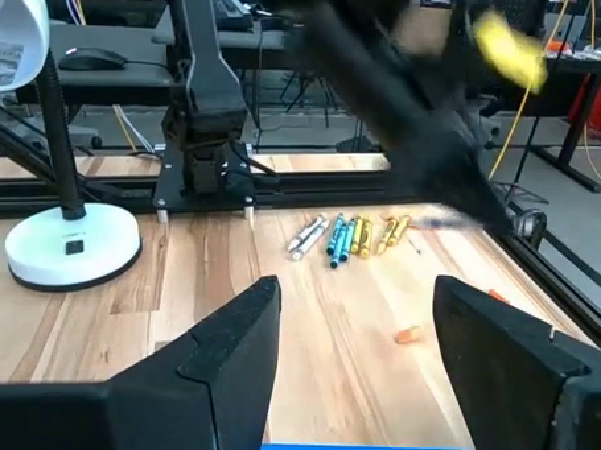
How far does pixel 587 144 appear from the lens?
3229mm

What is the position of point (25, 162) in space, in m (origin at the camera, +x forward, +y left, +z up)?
(0.488, 0.305, 0.069)

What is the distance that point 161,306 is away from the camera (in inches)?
16.26

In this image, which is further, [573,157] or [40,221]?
[573,157]

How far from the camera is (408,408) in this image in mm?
331

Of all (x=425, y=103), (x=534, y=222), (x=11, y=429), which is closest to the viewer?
(x=11, y=429)

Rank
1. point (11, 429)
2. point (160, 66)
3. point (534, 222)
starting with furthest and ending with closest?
point (160, 66), point (534, 222), point (11, 429)

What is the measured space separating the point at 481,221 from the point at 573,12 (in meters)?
2.62

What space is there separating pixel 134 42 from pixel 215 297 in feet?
2.85

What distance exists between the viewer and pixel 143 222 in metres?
0.54

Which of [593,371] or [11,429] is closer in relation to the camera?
[11,429]

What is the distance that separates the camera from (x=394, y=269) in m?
0.48

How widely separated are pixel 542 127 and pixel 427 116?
148.19 inches

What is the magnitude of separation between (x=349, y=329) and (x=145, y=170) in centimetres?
39.9

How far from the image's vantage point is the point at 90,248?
1.430 feet

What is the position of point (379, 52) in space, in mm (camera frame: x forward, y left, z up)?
(266, -50, 109)

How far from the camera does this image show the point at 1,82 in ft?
1.11

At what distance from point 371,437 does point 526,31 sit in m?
2.23

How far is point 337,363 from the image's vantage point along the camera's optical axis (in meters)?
0.37

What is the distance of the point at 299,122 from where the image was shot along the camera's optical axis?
329.4 centimetres

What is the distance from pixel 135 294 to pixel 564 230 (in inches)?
92.89

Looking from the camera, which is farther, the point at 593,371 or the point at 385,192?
the point at 385,192

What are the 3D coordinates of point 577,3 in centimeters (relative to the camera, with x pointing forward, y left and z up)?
(224.9, -153.5, 122.8)
